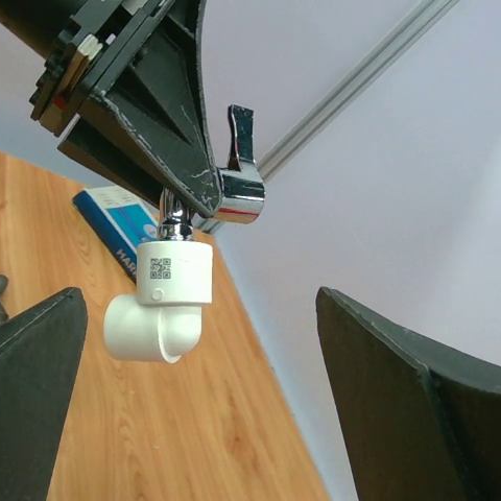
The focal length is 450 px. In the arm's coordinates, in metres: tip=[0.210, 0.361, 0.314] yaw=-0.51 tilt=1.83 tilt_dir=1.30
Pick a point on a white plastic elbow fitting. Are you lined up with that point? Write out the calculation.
White plastic elbow fitting: at (159, 308)
Going straight down, the gripper lands: left of the image
Gap right in the image: about 0.013 m
Gap up in the image: about 0.046 m
Image right, in the arm's axes = (cos(yaw), sin(yaw)) = (cos(-0.51), sin(-0.51)) = (0.873, -0.488)
Image up, in the arm's axes = (-sin(yaw), cos(yaw)) = (0.488, 0.873)
Move = gap right * image right + gap up * image up = 0.013 * (0.873, -0.488) + 0.046 * (0.488, 0.873) = (0.034, 0.034) m
Goal = tip + move = (0.210, 0.361) + (0.034, 0.034) = (0.244, 0.395) m
Length of the move = sqrt(0.034^2 + 0.034^2) = 0.048 m
Lined up (within 0.02 m)? 0.048 >= 0.02, so no
